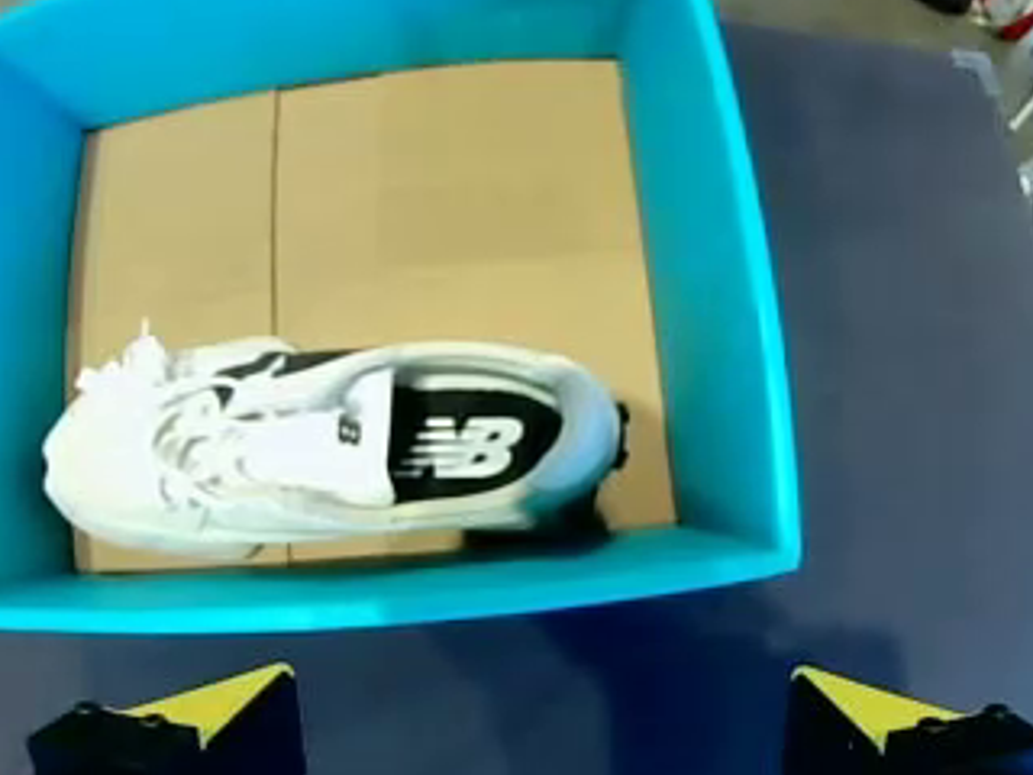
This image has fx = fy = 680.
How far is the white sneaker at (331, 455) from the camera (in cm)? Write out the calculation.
Actual span ≈ 7.3 cm
Edge pixels: (329, 538), (335, 354)
Span in the image = √((335 - 329)² + (538 - 354)²) = 184 px
Distance = focal length × actual span / span in the image = 680 × 7.3 / 184 = 27.0 cm
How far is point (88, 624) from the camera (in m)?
0.203
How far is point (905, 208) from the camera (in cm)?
39.5
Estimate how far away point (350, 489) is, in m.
0.246
